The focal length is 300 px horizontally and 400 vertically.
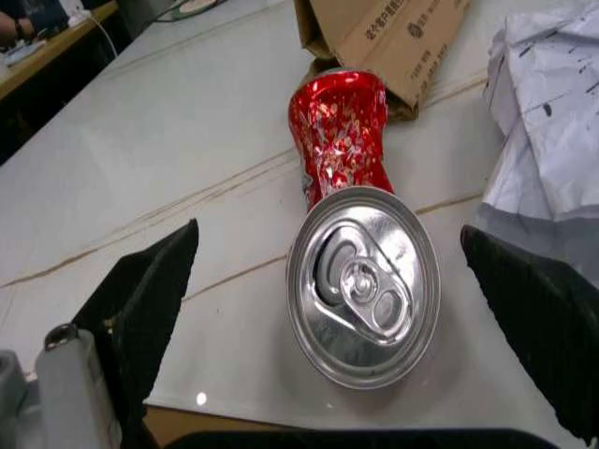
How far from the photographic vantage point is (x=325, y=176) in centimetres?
15.4

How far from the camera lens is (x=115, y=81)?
19.26 inches

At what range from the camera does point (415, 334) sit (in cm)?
10.4

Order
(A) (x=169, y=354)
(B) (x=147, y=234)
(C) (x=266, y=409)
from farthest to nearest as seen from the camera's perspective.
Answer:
(B) (x=147, y=234)
(A) (x=169, y=354)
(C) (x=266, y=409)

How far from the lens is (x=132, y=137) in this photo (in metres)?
0.331

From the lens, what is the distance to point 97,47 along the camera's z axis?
1.460 metres

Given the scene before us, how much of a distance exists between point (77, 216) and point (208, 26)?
347 millimetres

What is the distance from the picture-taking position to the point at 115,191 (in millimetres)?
273

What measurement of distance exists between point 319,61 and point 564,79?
0.478ft

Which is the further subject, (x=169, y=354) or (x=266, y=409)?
(x=169, y=354)

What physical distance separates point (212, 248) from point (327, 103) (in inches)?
3.76

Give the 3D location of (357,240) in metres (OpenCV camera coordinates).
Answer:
(0.023, 0.004, 0.113)

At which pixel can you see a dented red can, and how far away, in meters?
(352,253), 0.113 meters

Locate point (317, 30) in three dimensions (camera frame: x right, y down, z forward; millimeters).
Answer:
(14, -105, 215)

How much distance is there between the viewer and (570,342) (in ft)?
0.230

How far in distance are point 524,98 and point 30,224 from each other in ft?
1.274

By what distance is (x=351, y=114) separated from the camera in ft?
0.521

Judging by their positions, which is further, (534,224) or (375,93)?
(375,93)
